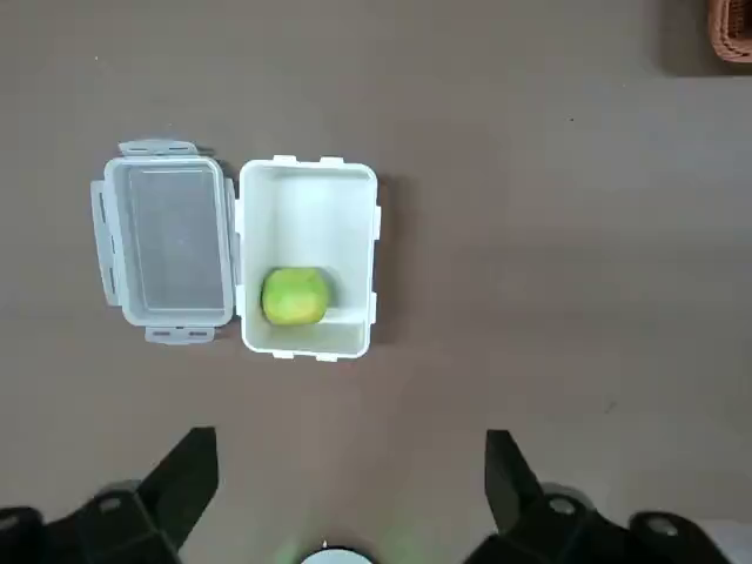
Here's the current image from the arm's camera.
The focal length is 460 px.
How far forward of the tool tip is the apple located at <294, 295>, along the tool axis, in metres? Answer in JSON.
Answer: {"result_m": 0.382}
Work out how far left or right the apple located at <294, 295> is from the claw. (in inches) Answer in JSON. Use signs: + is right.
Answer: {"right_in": -3.8}
